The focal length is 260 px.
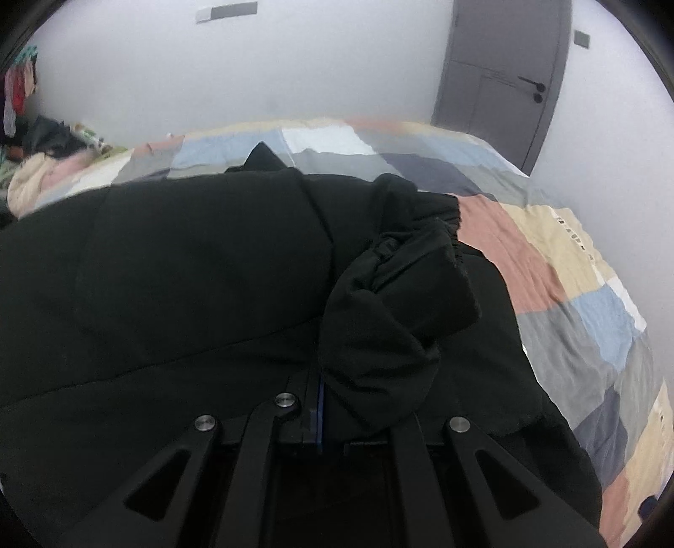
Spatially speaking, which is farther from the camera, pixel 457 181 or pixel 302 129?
pixel 302 129

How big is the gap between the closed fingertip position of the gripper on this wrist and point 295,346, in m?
0.027

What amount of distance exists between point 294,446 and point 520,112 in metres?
1.510

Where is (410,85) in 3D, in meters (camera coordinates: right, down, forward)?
(0.514, -1.294, 1.287)

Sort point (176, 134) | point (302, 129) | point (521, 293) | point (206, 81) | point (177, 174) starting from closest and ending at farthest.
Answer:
1. point (521, 293)
2. point (177, 174)
3. point (302, 129)
4. point (206, 81)
5. point (176, 134)

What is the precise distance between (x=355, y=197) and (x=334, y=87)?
1.607 meters

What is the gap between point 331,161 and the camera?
44.1cm

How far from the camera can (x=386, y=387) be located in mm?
74

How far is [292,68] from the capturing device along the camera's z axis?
1097mm

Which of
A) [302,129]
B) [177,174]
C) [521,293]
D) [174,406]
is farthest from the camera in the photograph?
[302,129]

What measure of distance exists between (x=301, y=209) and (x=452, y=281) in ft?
0.228

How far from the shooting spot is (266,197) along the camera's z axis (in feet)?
0.345

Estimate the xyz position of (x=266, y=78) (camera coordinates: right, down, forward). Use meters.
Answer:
(-0.373, -1.169, 1.108)

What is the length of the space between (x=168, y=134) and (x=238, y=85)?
1.694 ft

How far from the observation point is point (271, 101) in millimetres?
1234

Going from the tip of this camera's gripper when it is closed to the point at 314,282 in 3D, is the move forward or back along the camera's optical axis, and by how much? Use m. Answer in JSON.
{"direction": "back", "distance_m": 0.020}

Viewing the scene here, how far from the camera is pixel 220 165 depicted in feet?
1.382

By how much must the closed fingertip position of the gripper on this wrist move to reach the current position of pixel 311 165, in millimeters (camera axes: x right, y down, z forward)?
(-36, -241, 295)

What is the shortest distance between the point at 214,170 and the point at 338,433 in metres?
0.473

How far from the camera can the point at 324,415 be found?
73 millimetres

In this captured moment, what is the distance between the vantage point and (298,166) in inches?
16.51

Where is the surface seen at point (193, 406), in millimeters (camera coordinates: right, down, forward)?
(-58, 52, 88)

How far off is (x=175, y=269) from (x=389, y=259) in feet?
0.281

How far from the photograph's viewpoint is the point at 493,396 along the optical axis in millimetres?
103

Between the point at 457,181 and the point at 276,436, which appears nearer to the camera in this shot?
the point at 276,436

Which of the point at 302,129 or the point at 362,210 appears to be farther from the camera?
the point at 302,129

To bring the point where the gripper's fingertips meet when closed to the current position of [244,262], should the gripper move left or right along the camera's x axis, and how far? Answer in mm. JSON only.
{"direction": "left", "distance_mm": 35}
